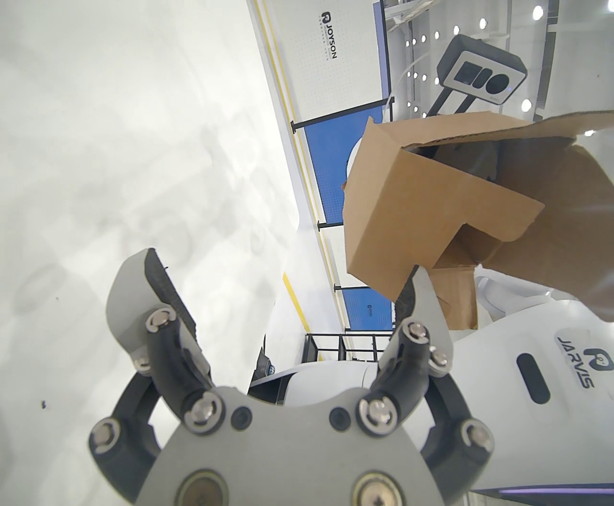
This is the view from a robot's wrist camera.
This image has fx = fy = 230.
> How much farther away does point (274, 260) sit than point (173, 164)?
The front-to-back separation from point (173, 164) back to point (274, 260) is 10.5 inches.
> Tell me if point (288, 89) is beyond 200 inches from the camera.
Nope.
> is point (535, 371) behind point (321, 81) depth-wise
Nope.
> i need the depth for point (528, 392)
Along the camera's viewing axis, point (528, 392) is 10.8 inches out.
